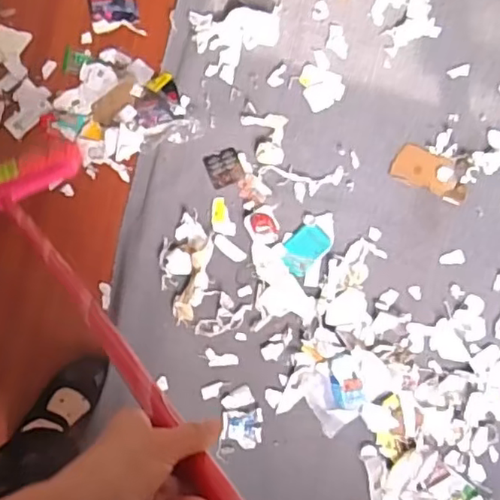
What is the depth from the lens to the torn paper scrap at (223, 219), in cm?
130.8
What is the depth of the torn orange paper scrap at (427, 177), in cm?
135.9
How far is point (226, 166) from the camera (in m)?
1.31
